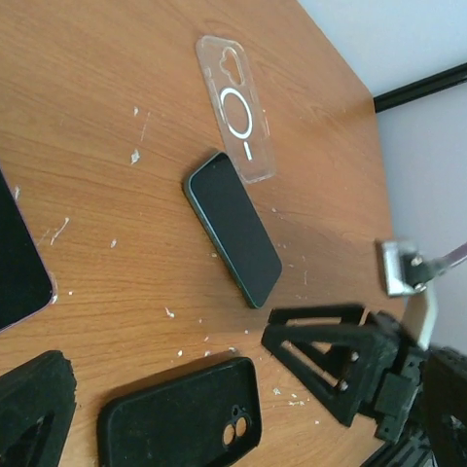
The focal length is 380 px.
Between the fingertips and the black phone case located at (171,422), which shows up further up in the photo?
the fingertips

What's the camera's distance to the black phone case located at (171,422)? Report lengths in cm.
approximately 27 centimetres

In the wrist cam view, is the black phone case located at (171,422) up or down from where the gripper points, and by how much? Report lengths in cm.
down 16 centimetres

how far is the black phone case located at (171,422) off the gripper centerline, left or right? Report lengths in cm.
left 5 centimetres

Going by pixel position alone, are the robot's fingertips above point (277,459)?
yes

